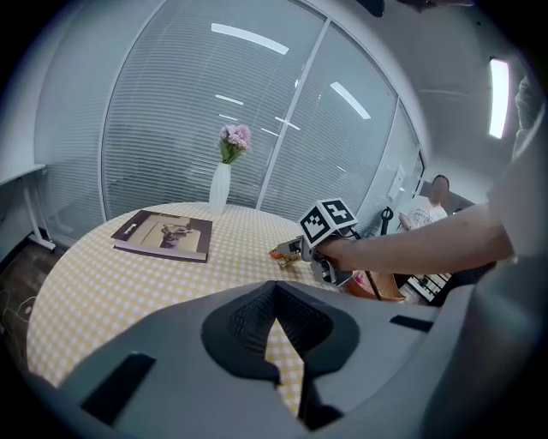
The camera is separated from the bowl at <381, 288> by 13in.
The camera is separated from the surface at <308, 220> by 9in.
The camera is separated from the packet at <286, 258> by 14in.
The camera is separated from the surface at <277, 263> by 14in.
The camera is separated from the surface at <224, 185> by 19in.
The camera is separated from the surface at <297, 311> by 3in.
